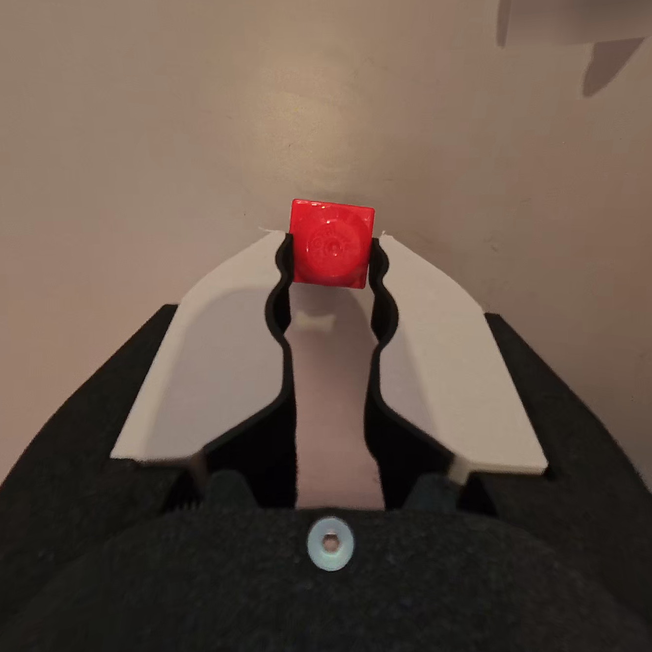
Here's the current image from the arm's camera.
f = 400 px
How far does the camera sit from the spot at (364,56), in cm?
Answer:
22.6
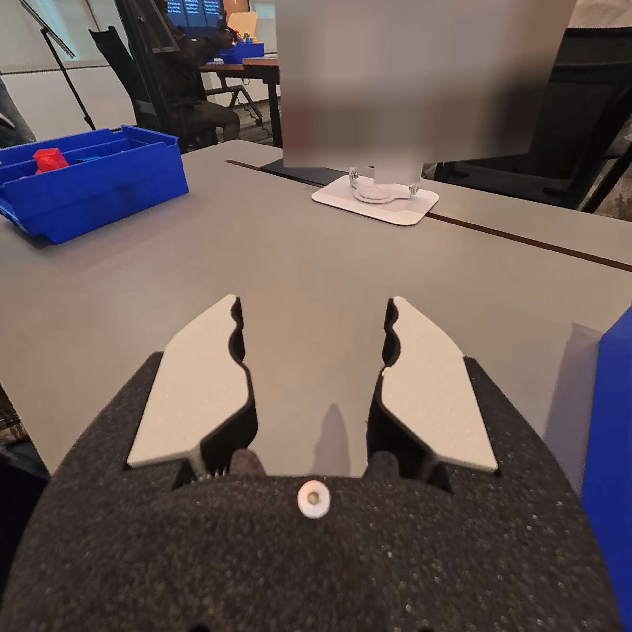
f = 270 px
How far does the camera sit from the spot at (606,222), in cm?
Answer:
45.6
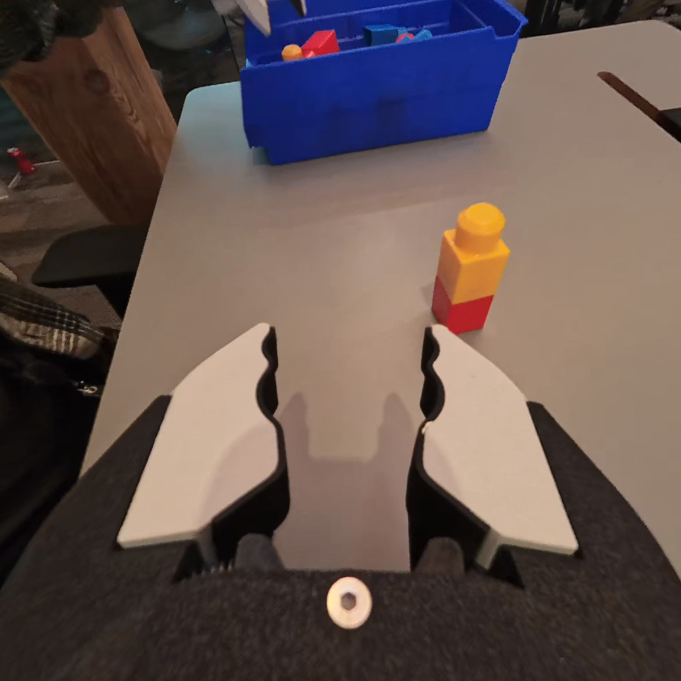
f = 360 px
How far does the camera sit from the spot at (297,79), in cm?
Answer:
36.5
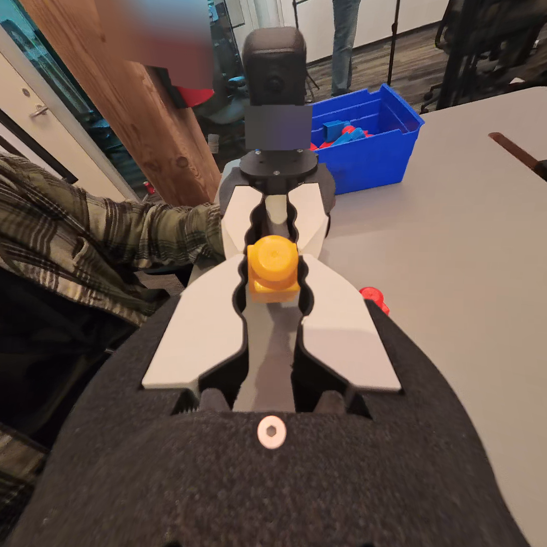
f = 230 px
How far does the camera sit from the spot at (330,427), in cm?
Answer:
5.0
